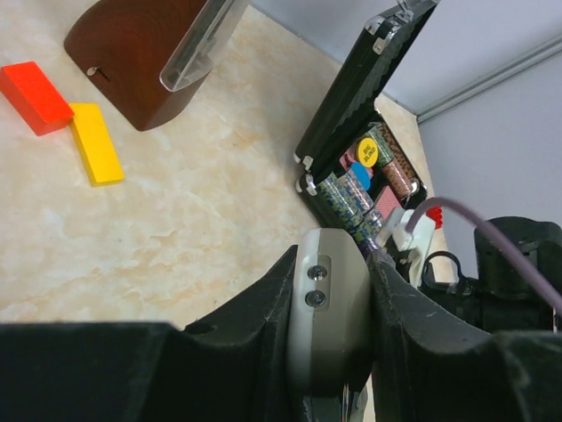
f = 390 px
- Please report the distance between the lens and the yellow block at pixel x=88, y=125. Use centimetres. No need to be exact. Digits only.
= 34
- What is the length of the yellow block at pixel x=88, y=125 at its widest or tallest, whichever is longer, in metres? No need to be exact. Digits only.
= 0.08
